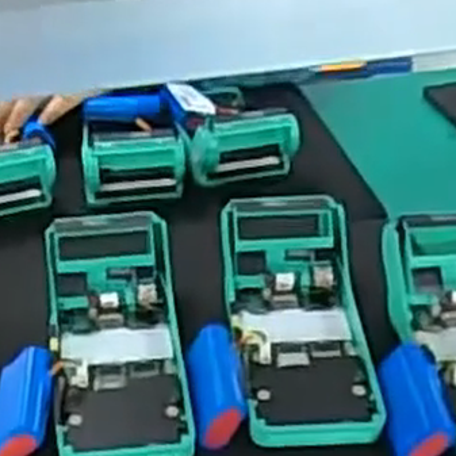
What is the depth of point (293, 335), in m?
0.57
